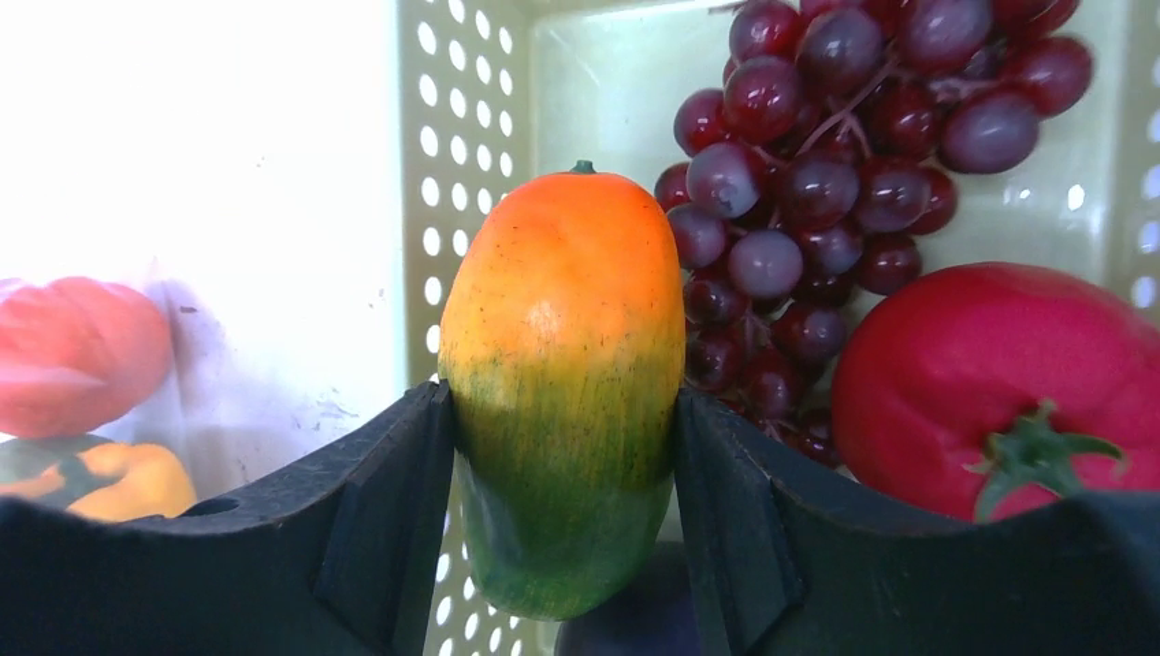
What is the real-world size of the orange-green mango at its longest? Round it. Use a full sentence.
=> The span of the orange-green mango along its longest direction is 4 inches.
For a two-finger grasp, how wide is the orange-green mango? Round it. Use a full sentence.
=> For the orange-green mango, the width is 2 inches.
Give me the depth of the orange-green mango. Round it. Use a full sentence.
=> The distance from the camera to the orange-green mango is 5 inches.
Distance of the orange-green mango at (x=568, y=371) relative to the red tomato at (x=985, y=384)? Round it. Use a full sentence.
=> The real-world distance between the red tomato and the orange-green mango is approximately 4 inches.
